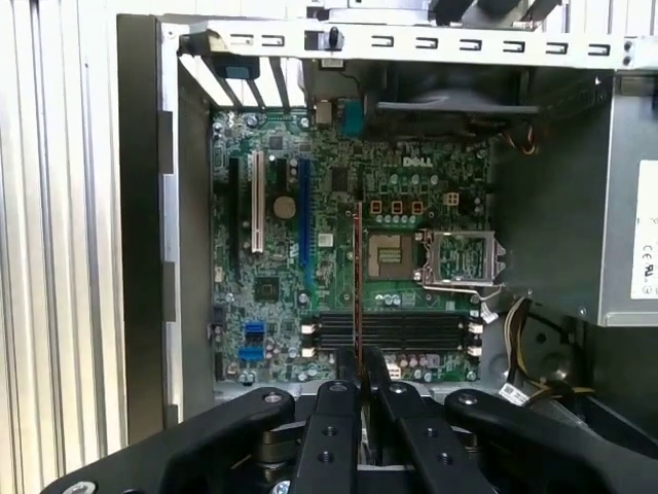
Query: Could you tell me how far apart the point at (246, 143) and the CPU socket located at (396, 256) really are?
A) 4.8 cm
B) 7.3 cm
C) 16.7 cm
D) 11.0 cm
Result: C) 16.7 cm
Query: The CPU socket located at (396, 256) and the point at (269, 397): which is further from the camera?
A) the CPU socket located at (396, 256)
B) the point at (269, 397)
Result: A) the CPU socket located at (396, 256)
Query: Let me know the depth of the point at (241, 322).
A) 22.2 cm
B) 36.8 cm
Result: B) 36.8 cm
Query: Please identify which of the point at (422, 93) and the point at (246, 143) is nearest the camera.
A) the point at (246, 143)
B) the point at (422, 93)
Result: B) the point at (422, 93)
